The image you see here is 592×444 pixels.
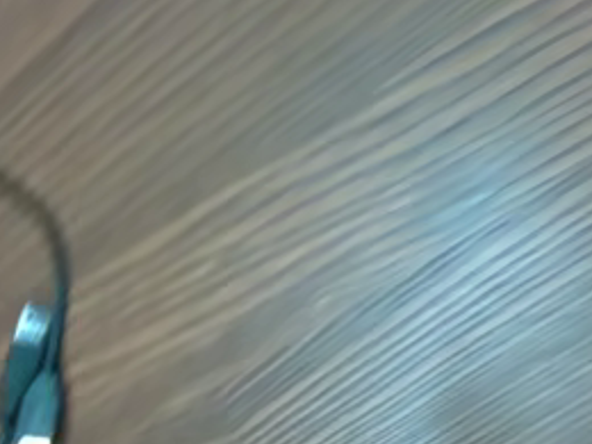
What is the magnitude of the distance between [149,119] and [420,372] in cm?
16.7

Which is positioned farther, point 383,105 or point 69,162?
point 69,162

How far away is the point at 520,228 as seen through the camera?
0.28m

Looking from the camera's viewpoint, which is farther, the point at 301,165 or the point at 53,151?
the point at 53,151

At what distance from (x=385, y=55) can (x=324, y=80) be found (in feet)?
0.09

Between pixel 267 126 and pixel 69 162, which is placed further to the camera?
pixel 69 162

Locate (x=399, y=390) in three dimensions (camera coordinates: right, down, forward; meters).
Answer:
(0.041, 0.066, 0.283)

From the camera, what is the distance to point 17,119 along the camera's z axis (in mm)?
370

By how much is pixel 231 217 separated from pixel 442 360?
10.9 cm

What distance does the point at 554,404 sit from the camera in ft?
0.86

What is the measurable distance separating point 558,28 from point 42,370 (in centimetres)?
26.3

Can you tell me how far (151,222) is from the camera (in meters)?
0.33

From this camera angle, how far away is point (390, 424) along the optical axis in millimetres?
281

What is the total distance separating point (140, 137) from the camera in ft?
1.13

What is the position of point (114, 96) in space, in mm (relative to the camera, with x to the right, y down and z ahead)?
(-82, -57, 353)

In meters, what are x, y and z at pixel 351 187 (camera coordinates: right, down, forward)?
(0.024, -0.014, 0.305)

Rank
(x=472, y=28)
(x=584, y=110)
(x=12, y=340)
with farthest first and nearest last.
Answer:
(x=12, y=340), (x=472, y=28), (x=584, y=110)

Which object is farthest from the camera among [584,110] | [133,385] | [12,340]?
[12,340]

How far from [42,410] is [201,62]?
0.550 feet

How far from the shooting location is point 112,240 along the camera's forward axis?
339 mm

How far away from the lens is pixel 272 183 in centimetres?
31.8

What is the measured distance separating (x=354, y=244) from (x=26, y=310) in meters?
0.16

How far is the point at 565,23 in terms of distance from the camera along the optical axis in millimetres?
288
